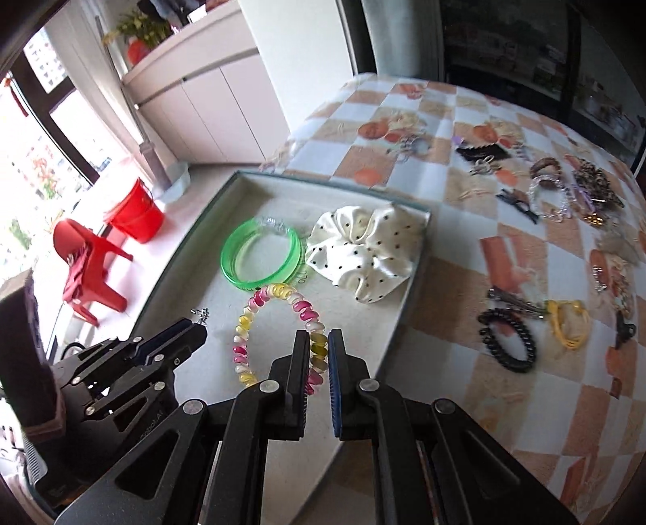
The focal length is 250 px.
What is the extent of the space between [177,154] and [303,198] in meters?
1.598

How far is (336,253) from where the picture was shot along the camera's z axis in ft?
0.598

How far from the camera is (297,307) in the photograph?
0.442 ft

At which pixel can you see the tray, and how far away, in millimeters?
[238,175], 253 millimeters

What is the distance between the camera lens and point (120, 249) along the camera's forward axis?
1136 mm

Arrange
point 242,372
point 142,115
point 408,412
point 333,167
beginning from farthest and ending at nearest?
point 142,115 → point 333,167 → point 242,372 → point 408,412

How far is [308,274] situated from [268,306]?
0.043 m

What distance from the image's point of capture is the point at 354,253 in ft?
0.550

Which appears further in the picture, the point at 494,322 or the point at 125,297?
the point at 125,297

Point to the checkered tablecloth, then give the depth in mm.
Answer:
(464, 225), 203 mm

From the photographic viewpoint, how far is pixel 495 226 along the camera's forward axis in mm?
194

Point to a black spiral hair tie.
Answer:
(506, 339)

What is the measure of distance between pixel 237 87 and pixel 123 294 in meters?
1.210

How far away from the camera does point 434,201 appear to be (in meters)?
0.223

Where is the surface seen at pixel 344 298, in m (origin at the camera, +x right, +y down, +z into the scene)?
(0.022, 0.017, 0.193)

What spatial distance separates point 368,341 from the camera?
175mm

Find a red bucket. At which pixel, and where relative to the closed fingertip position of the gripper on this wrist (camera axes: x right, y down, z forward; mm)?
(134, 218), offset (-1020, -357, 964)

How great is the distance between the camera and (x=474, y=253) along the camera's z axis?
0.619 feet

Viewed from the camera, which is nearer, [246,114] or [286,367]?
[286,367]

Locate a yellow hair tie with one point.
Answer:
(567, 319)

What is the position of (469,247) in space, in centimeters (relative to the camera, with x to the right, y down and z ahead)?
(13.8, -2.5, 19.2)
